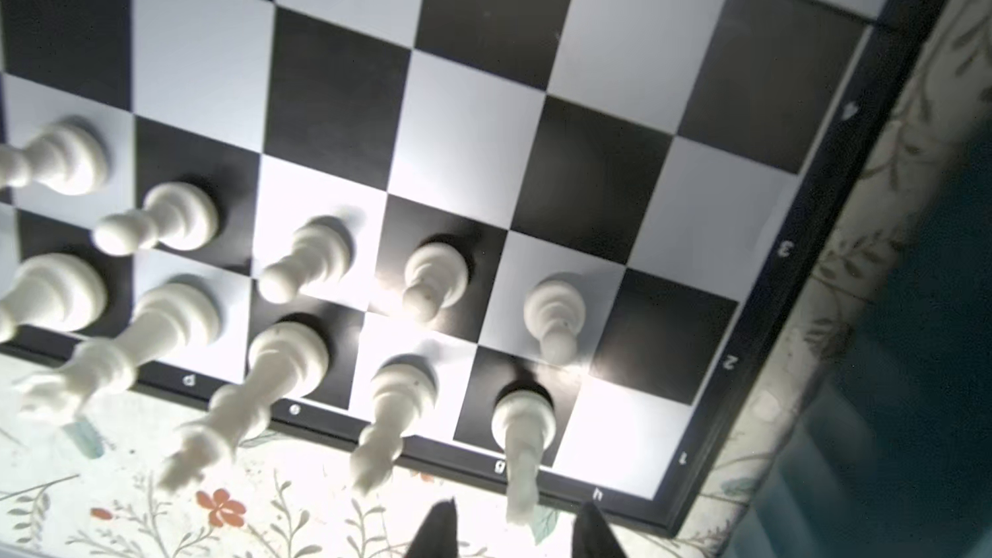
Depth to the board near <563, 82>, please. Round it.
4 inches
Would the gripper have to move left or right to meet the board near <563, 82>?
Right
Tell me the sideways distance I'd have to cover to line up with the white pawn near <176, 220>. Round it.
Left by 3 inches
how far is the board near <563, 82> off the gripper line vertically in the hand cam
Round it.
Up by 3 inches
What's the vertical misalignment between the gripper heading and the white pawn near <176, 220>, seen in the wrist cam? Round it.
Up by 2 inches
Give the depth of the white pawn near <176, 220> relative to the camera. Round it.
4 inches
